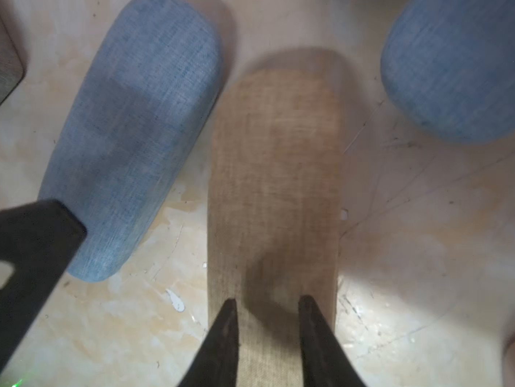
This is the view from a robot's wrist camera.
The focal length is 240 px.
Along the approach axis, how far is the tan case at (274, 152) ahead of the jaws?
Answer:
~3.3 cm
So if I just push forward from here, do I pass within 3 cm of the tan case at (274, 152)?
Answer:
No
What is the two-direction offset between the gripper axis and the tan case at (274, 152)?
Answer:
0.3 cm to the right; 5.2 cm up
